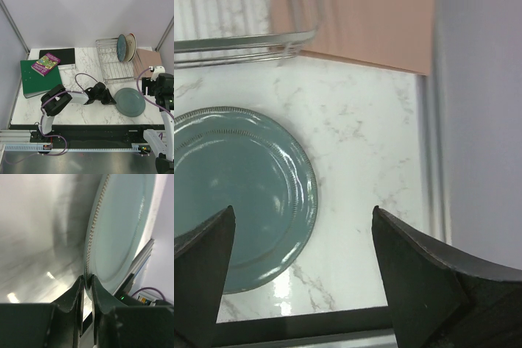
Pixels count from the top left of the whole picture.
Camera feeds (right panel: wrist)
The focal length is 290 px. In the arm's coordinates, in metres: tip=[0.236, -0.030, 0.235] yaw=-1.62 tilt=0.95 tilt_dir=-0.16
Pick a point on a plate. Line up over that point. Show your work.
Plate: at (220, 195)
Where the gripper would land: (280, 207)
Gap right in the picture ~ -0.075 m
Gap up in the picture ~ 0.016 m
Picture right, in the arm's axes = (cos(yaw), sin(yaw)) = (cos(-1.62), sin(-1.62)) = (-0.049, -0.999)
Picture up, in the arm's axes = (-sin(yaw), cos(yaw)) = (0.999, -0.049)
Move = gap right * picture right + gap up * picture up = -0.075 * (-0.049, -0.999) + 0.016 * (0.999, -0.049) = (0.020, 0.074) m
Goal = tip + move = (0.236, -0.030) + (0.020, 0.074) = (0.256, 0.044) m
Distance to move = sqrt(0.020**2 + 0.074**2) = 0.077 m
Already lined up (within 0.02 m)? 0.077 >= 0.02, so no
